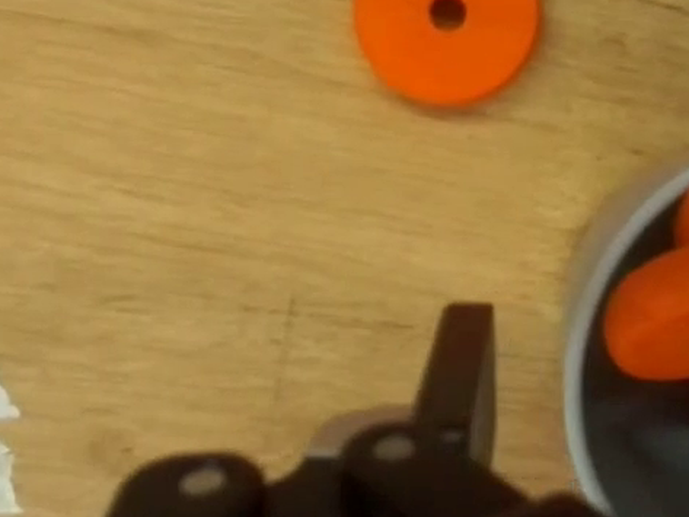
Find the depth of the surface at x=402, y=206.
9.0 in
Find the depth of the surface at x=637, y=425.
8.4 in
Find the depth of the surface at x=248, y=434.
9.4 in
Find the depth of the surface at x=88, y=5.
8.9 in
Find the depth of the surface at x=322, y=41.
8.8 in
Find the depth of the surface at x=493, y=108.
8.7 in
